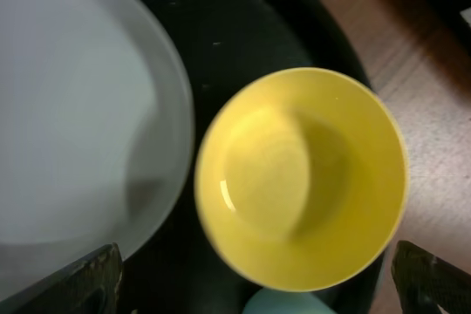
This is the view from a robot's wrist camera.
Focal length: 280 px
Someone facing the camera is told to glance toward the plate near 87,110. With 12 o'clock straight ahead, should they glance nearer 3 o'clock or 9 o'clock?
3 o'clock

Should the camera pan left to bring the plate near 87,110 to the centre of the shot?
yes

